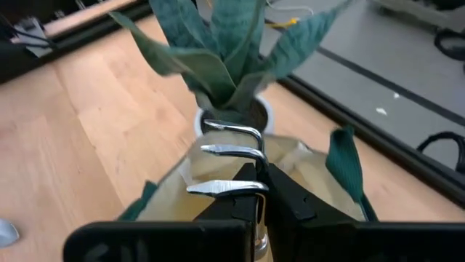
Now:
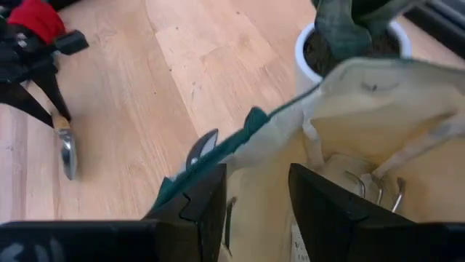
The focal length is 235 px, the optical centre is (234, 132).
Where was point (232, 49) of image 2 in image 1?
[151, 122]
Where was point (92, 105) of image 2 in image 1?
[6, 196]
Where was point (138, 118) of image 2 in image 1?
[61, 200]
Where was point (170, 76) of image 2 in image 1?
[94, 153]
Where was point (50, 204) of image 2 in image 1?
out of view
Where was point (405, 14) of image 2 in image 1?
[279, 84]
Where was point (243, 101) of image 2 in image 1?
[164, 168]
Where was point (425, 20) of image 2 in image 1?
[292, 88]
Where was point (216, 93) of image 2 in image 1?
[139, 164]
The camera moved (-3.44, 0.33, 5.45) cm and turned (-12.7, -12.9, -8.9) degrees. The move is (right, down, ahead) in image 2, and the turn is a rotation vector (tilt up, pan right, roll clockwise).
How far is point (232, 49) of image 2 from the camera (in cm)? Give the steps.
Match in image 1: (151, 122)
Lens distortion: small
With the camera's turn undone = (151, 122) rotated by (12.7, 12.9, 8.9) degrees = (211, 62)
Disparity in x = 211 − 232 = -21 px
Pixels from centre = 211 − 234 = -23 px
Depth = (focal length × move right − pixels from centre × move ahead) ÷ disparity = (235 × (-3.44) − (-23) × 5.45) ÷ (-21) = (-808.4 − (-125.35)) ÷ (-21) = -683.05 ÷ (-21) = 32.5 cm
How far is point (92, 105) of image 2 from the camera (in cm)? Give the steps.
Match in image 1: (6, 196)
Lens distortion: small
With the camera's turn undone = (6, 196) rotated by (12.7, 12.9, 8.9) degrees = (92, 111)
Disparity in y = 111 − 105 = 6 px, too small to triangulate
Estimated depth ≈ 34.4 cm
